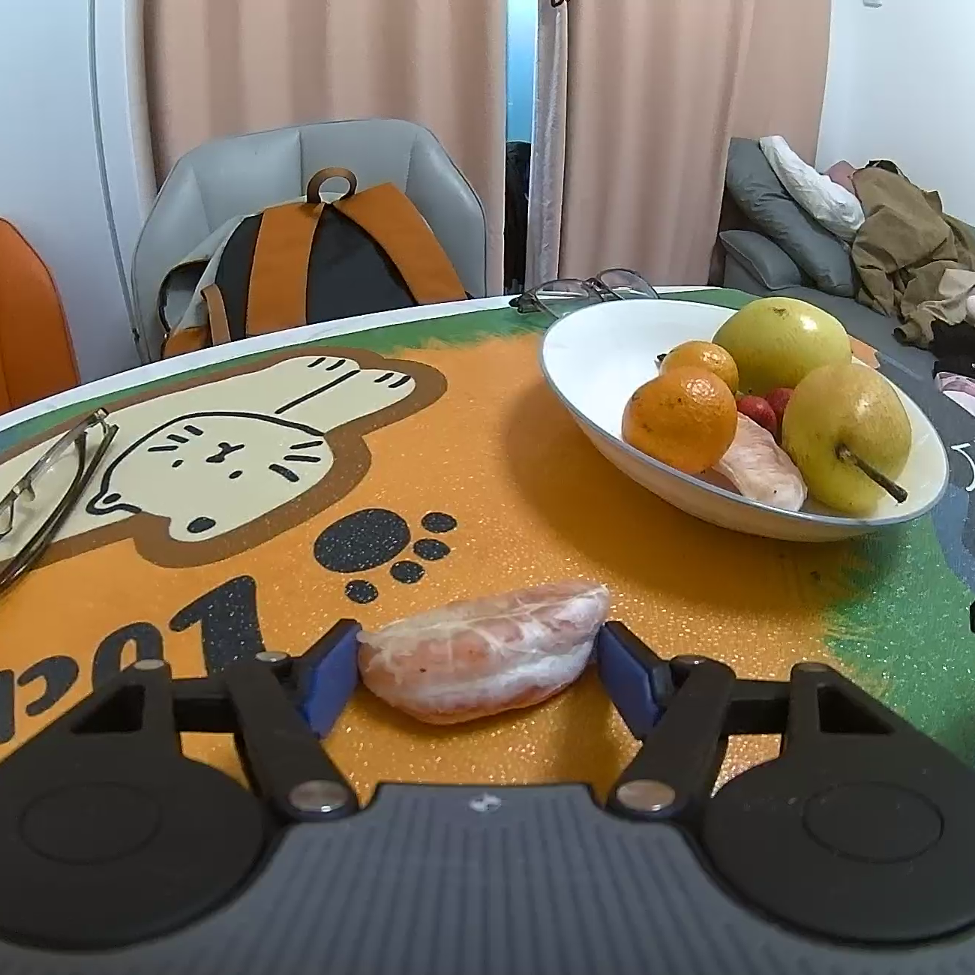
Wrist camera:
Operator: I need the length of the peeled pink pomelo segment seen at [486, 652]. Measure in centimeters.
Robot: Best guess, 7 cm.
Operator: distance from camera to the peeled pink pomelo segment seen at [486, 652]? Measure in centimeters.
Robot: About 14 cm from the camera.
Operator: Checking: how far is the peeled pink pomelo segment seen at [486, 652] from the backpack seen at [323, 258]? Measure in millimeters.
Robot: About 564 mm apart.
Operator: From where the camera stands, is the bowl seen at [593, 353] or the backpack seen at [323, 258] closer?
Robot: Going with the bowl.
